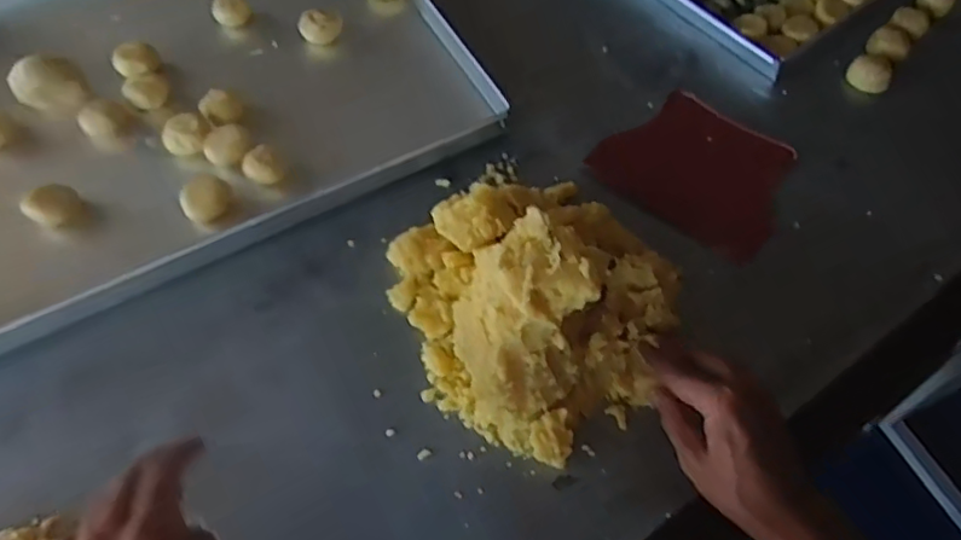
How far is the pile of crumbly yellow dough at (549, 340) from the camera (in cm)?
50.2
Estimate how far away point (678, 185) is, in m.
0.637
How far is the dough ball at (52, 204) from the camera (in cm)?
58.8
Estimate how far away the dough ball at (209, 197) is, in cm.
59.6
